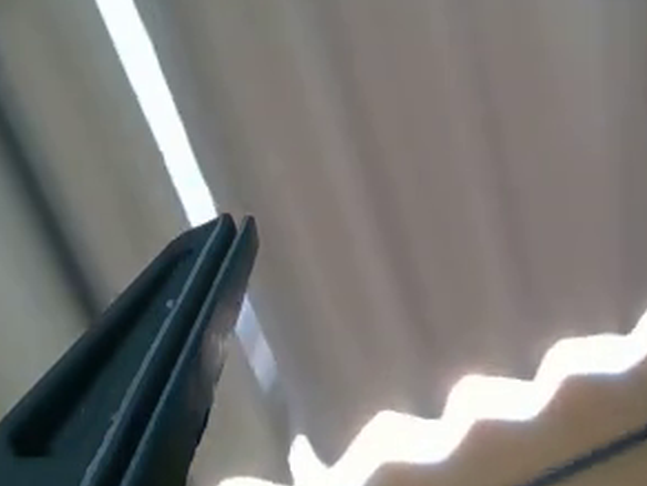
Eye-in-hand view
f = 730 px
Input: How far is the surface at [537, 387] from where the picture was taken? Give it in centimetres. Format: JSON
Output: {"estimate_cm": 116.3}
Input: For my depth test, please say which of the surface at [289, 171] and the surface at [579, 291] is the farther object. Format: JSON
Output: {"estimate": "surface at [579, 291]"}
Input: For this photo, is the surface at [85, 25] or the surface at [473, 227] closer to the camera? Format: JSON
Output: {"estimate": "surface at [85, 25]"}
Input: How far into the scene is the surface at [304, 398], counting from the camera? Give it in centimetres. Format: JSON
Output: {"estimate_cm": 108.7}
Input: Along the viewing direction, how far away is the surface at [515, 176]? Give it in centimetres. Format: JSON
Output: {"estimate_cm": 102.9}
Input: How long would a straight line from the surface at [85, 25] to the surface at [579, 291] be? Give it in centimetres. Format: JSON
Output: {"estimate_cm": 79.6}
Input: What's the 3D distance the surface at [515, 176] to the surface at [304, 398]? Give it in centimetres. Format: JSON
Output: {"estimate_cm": 45.5}
